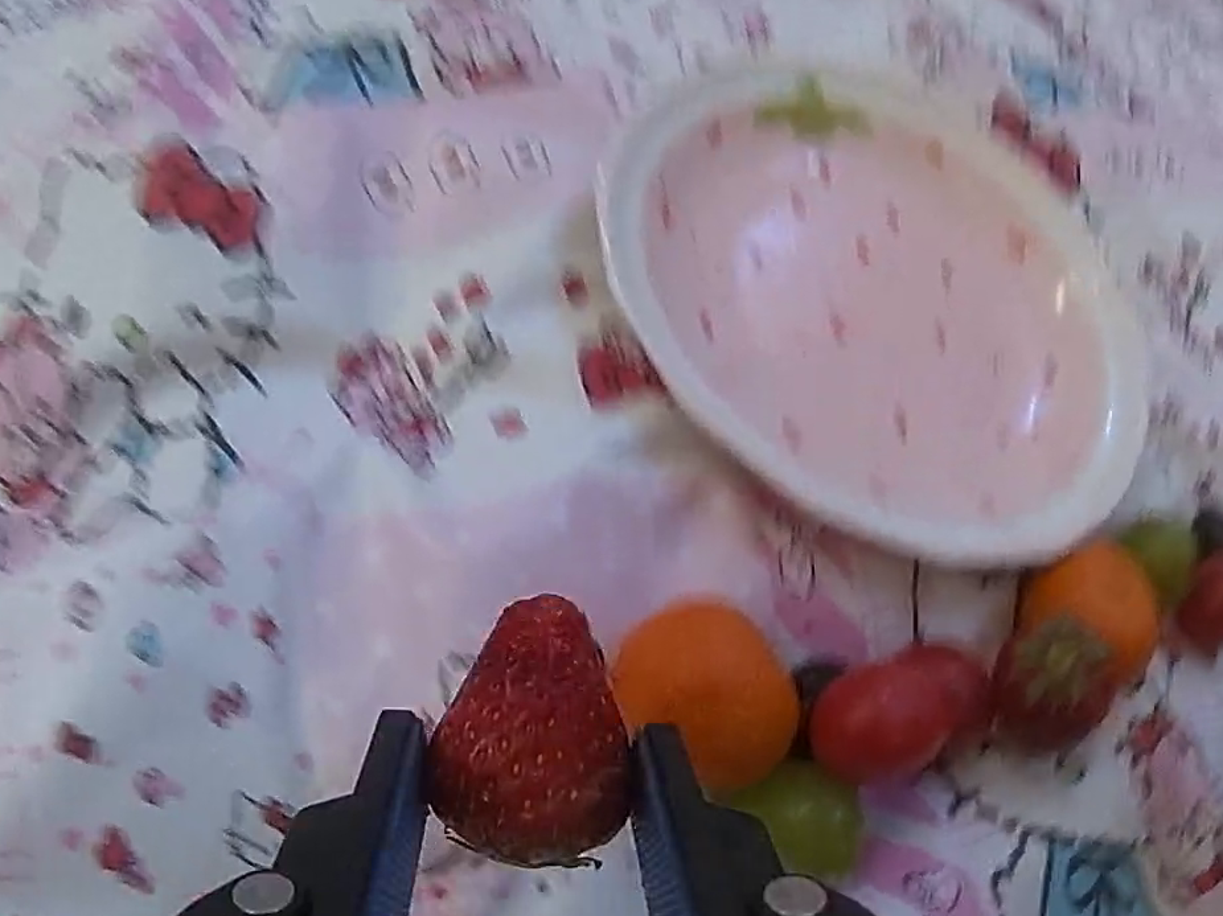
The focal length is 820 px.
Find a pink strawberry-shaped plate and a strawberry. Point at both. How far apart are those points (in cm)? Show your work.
Pink strawberry-shaped plate: at (861, 286), depth ≈ 25.1 cm
Strawberry: at (530, 751), depth ≈ 10.8 cm
Offset across the image ≈ 16.0 cm
Depth offset = 25.1 − 10.8 = 14.3 cm
Total distance = √(offset across the image² + depth offset²) = √(16.0² + 14.3²) = 21.5 cm
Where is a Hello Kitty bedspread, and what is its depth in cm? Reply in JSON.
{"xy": [192, 357], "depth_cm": 20.9}
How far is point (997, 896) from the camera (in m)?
0.156
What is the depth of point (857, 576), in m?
0.207
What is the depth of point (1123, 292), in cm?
25.3
